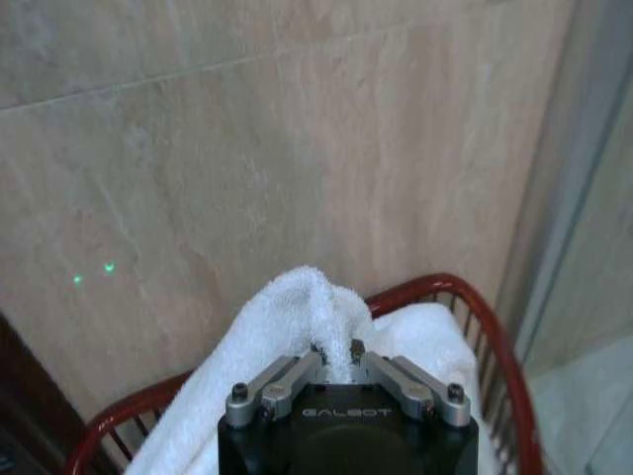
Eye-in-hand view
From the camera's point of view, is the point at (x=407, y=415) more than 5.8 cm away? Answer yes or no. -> yes
